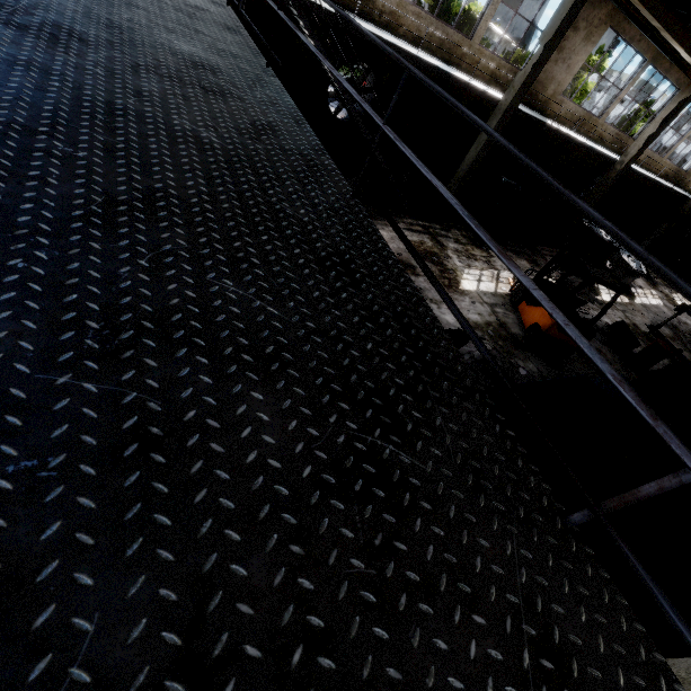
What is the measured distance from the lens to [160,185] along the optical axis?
144 centimetres

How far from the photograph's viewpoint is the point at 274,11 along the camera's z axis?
10841mm

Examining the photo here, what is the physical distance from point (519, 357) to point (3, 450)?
10.5m

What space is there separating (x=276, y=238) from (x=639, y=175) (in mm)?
25577

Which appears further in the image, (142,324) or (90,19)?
(90,19)

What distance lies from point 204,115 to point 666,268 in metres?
2.25

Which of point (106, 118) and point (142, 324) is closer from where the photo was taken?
point (142, 324)

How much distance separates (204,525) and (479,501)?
749 millimetres

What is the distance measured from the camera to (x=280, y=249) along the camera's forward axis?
4.84 ft

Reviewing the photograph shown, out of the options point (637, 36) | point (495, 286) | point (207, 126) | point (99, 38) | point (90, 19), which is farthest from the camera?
point (637, 36)

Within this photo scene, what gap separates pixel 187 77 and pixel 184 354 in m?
2.27

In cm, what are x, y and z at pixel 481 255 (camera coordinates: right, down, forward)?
(511, -339, 1350)

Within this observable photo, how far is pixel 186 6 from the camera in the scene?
3528 millimetres

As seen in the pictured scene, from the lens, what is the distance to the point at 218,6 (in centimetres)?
411

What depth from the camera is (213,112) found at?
6.94ft

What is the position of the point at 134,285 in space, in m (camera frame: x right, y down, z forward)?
(-0.62, -0.18, 1.06)

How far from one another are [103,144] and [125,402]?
1234 millimetres

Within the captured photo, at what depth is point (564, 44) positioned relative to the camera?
14.8m

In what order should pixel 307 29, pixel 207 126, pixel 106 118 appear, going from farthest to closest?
pixel 307 29, pixel 207 126, pixel 106 118

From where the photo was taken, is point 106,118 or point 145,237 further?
point 106,118

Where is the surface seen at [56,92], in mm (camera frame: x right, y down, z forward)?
(-1266, -1108, 1582)

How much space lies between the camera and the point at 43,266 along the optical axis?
99 cm

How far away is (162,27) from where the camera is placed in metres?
2.79
